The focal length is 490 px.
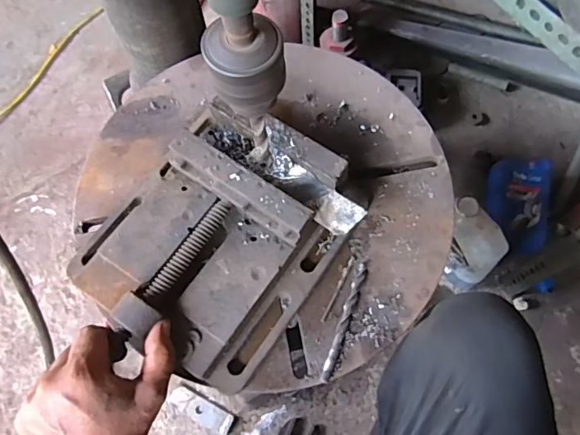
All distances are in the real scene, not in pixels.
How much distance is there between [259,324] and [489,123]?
78.1cm

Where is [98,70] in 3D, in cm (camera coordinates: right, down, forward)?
(-42.0, -32.4, 111.4)

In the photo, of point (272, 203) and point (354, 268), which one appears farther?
point (354, 268)

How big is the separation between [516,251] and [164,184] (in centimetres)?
68.6

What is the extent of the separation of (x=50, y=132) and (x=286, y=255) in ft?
2.589

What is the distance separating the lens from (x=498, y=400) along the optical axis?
1.294 feet

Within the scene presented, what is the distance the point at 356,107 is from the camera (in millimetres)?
560

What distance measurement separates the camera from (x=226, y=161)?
1.504ft

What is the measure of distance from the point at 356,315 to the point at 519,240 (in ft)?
1.820

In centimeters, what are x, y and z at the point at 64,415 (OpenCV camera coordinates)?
(-16.6, 14.7, 37.7)

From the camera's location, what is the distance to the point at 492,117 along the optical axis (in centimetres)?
103.4

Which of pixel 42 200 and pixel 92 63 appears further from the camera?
pixel 92 63

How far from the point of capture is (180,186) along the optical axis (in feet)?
1.606

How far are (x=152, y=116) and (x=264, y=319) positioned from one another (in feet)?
0.869

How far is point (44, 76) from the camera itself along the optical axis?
1108mm

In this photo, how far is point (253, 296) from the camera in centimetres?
44.7

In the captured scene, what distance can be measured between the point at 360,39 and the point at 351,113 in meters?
0.665

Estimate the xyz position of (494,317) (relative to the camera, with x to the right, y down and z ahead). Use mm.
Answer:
(180, 88, 419)

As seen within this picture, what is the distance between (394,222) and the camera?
506 mm

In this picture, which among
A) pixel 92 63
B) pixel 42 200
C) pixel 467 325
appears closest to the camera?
pixel 467 325

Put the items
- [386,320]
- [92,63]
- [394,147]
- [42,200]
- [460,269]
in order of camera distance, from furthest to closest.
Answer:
[92,63]
[42,200]
[460,269]
[394,147]
[386,320]

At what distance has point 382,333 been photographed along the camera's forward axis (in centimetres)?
46.6

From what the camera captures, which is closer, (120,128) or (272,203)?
(272,203)
